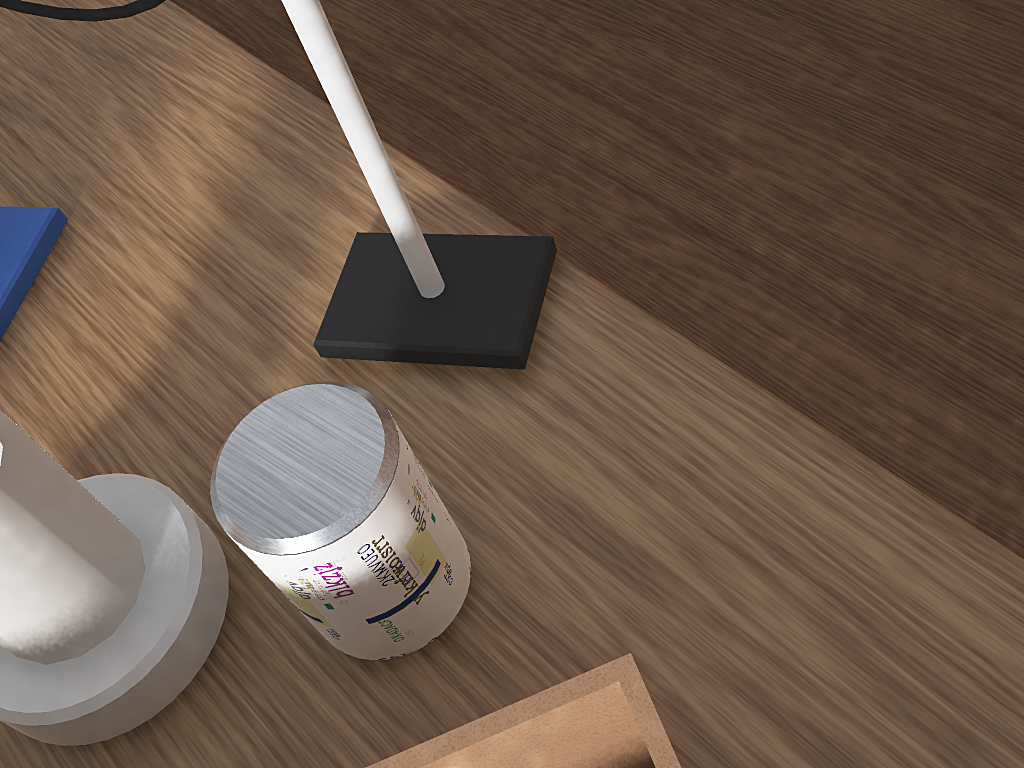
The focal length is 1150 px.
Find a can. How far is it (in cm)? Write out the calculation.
Location: (342, 519)
Endpoints: (277, 587), (415, 457)
Size in pixels = sqrt((415 - 277)^2 + (587 - 457)^2) = 190 px
Physical size: about 7.1 cm
Depth = focal length * physical size / size in pixels = 1150 * 7.1 / 190 = 43.0 cm
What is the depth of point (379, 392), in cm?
57.5
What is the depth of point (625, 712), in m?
0.358
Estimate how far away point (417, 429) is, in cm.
55.7
